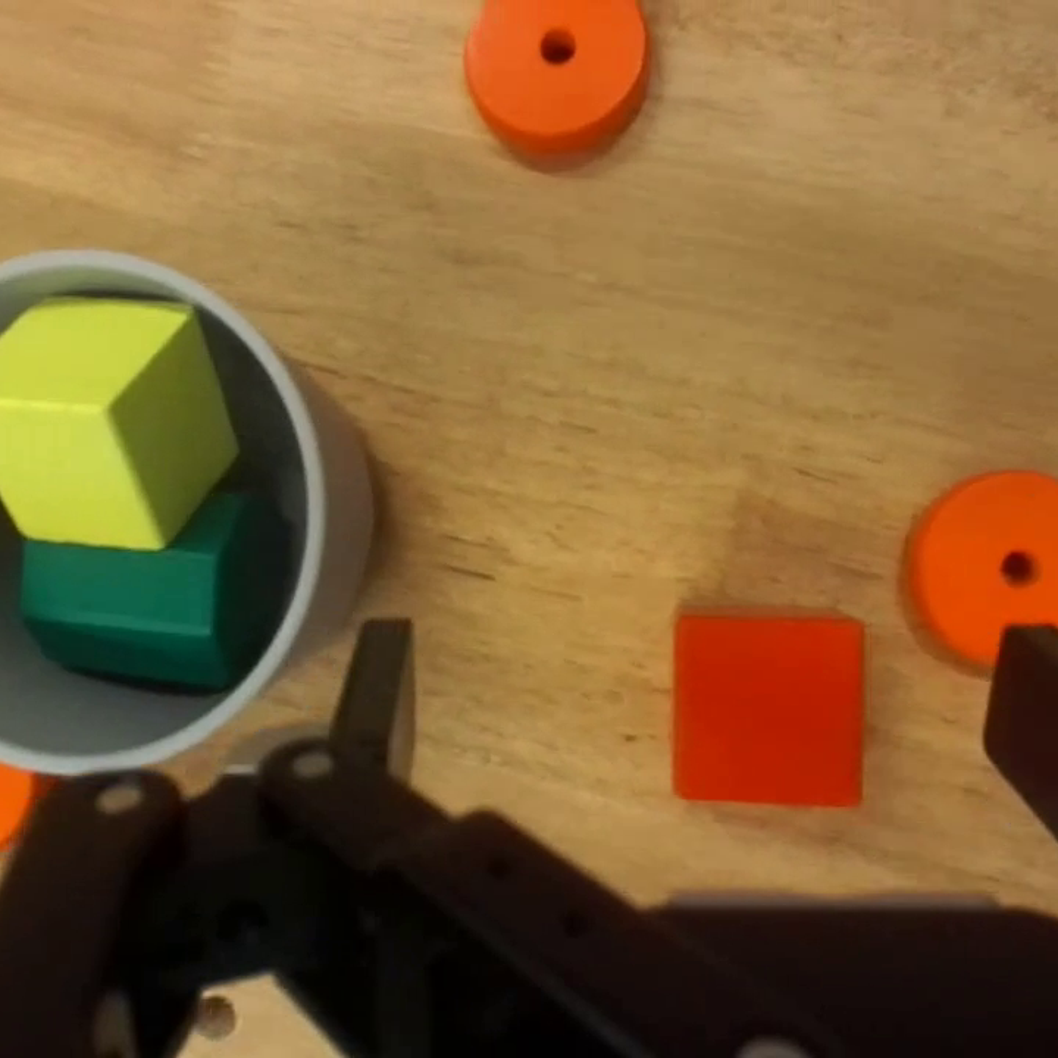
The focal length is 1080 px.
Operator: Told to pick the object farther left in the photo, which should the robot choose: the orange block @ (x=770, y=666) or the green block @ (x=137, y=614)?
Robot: The green block.
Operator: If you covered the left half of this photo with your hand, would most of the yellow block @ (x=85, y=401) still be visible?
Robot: No.
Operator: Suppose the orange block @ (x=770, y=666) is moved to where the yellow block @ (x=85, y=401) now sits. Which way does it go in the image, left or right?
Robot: Left.
